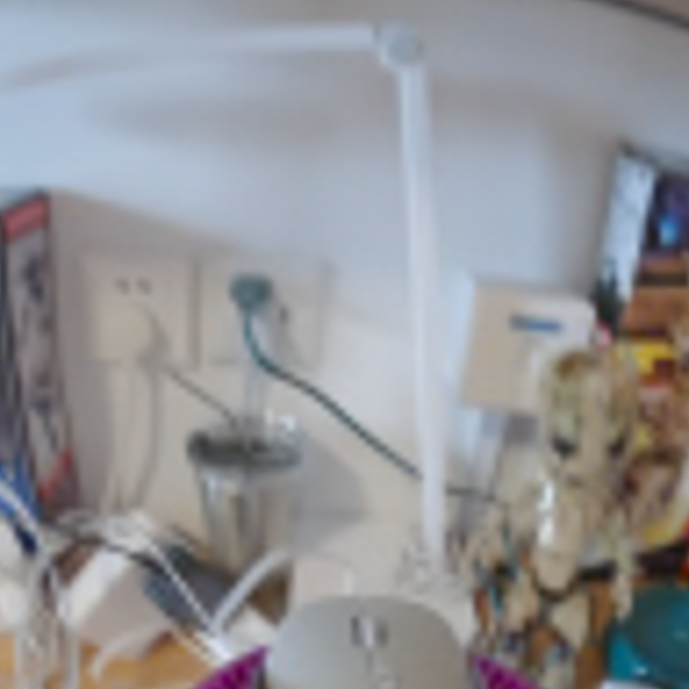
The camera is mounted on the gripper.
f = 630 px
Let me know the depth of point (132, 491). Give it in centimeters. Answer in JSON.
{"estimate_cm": 52.3}
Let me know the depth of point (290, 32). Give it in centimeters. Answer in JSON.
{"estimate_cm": 31.7}
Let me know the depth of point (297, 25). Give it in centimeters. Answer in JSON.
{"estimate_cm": 38.8}
